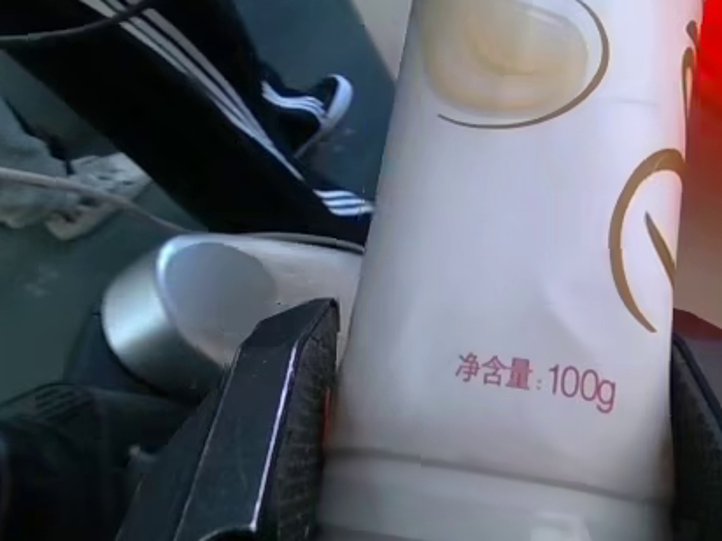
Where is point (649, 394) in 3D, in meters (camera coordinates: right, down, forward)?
(0.031, 0.013, 0.072)

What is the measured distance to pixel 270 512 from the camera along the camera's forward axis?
0.062 meters

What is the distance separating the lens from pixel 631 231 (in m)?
0.077

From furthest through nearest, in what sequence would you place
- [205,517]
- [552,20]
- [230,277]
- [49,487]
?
[230,277] → [49,487] → [552,20] → [205,517]

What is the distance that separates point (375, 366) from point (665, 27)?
0.185ft

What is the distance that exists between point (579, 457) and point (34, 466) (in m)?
0.182

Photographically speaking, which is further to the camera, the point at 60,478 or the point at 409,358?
the point at 60,478

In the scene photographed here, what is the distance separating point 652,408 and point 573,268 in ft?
0.057

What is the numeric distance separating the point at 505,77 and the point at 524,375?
3.7 centimetres

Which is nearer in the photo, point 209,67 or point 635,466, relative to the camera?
point 635,466

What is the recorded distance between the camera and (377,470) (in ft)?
0.243

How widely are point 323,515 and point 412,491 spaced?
11mm

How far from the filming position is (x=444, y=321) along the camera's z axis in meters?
0.075

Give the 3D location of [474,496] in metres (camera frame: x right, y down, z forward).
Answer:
(0.011, 0.022, 0.068)

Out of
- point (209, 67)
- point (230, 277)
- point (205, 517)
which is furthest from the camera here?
point (209, 67)

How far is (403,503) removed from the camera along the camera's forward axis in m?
0.071

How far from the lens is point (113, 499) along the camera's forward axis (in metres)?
0.227

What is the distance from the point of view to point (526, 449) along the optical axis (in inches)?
2.71

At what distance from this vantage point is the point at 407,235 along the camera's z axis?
84mm

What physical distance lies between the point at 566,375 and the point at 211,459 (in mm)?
36

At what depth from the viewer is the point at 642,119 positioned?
3.21 inches

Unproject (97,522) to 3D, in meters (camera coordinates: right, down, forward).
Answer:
(-0.080, 0.077, 0.216)
